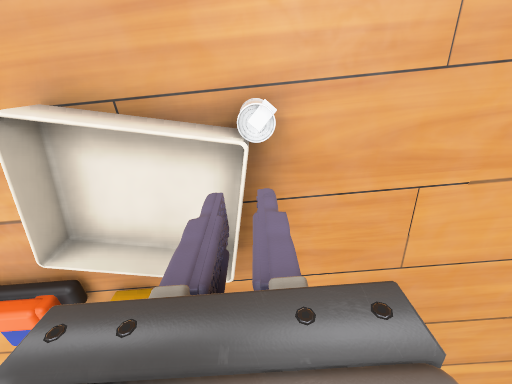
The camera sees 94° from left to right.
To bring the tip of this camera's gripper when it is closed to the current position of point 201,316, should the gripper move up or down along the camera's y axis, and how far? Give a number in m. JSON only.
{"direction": "down", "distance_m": 0.019}

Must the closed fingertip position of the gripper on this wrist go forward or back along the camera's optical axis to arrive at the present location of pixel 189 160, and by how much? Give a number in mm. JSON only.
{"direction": "forward", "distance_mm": 114}

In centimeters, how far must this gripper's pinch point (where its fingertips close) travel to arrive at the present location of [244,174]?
7.4

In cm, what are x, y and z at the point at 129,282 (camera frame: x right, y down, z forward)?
(-18.7, 13.4, 35.4)

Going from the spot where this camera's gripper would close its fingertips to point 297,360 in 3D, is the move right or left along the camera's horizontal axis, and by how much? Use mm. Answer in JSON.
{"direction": "right", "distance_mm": 17}

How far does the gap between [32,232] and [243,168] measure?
0.771ft

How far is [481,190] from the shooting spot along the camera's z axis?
0.294 m

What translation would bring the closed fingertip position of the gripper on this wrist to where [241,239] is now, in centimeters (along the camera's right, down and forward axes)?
(-1.1, 5.2, 16.9)

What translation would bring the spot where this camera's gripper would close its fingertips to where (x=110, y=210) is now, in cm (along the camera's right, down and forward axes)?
(-17.0, 1.1, 14.1)

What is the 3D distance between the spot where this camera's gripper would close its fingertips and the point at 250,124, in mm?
90

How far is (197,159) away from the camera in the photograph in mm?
267

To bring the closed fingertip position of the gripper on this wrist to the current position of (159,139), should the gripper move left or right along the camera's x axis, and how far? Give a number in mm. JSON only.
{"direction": "left", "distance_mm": 95}

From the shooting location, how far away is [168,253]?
30.9 centimetres

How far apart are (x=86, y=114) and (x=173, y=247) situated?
0.593ft

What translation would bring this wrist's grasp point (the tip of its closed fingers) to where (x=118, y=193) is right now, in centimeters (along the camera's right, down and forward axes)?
(-15.5, -1.0, 13.1)

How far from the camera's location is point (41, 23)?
21.5 cm

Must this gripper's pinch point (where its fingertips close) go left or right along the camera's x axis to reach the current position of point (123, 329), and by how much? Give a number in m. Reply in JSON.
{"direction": "left", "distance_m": 0.023}

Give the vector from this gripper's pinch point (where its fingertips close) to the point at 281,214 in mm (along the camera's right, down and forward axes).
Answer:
(21, -1, -37)

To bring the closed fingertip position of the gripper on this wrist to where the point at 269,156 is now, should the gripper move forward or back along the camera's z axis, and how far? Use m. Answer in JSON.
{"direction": "forward", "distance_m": 0.119}

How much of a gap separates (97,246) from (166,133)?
19.9cm
